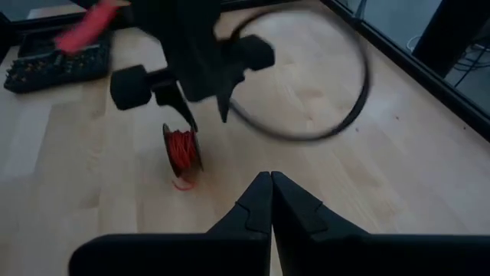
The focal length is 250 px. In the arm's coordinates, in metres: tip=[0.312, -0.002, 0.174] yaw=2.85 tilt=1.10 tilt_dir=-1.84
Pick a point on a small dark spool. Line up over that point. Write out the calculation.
Small dark spool: pixel (178, 171)
Going straight down, the gripper lands: below the image
Error right in the image ≈ -0.099 m
Error up in the image ≈ 0.112 m
Image right, in the arm's axes = (cos(yaw), sin(yaw)) = (cos(2.85), sin(2.85)) = (-0.958, 0.287)
Image up, in the arm's axes = (-sin(yaw), cos(yaw)) = (-0.287, -0.958)
Move = error right × image right + error up × image up = -0.099 × (-0.958, 0.287) + 0.112 × (-0.287, -0.958) = (0.063, -0.136) m
Target = tip + move = (0.312, -0.002) + (0.063, -0.136) = (0.375, -0.138) m
Length of the move = √(0.063² + (-0.136)²) = 0.150 m
Lined up before moving (within 0.02 m)? 0.150 ≥ 0.02, so no
